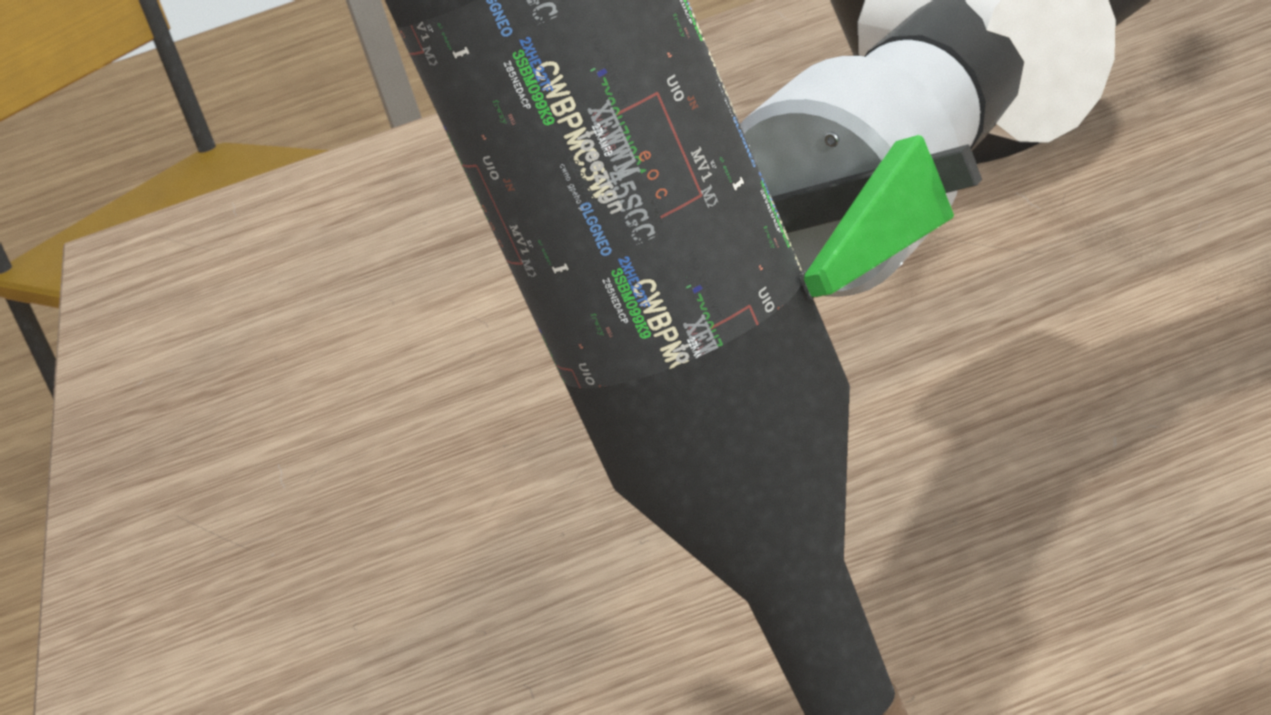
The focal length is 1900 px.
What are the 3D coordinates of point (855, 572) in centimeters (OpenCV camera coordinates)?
(8.0, 7.8, 68.7)

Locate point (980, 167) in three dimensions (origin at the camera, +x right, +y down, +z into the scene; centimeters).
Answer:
(17.4, -9.6, 95.9)

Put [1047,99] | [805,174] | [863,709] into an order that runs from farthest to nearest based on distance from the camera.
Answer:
[1047,99] > [805,174] > [863,709]

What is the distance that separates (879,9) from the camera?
741 mm

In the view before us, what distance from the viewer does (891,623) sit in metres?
0.656

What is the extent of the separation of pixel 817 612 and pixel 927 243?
376 millimetres

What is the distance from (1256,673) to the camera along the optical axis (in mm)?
588

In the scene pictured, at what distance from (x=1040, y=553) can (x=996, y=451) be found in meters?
0.072

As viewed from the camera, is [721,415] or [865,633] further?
[865,633]

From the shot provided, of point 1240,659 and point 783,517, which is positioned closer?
point 783,517

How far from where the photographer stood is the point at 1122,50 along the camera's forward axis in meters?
1.041

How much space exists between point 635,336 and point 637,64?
0.072 meters

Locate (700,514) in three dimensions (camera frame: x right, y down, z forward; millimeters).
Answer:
(18, 44, 532)

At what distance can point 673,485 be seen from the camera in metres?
0.527

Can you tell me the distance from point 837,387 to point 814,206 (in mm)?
90

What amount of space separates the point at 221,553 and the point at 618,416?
35.4 cm

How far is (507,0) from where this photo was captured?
483 mm

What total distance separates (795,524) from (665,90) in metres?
0.130

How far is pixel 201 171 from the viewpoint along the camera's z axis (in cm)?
279.0

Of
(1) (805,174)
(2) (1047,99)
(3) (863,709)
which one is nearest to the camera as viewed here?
(3) (863,709)

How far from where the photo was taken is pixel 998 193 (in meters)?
0.927

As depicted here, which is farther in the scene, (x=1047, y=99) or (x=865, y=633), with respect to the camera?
(x=1047, y=99)

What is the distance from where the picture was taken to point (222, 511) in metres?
0.858
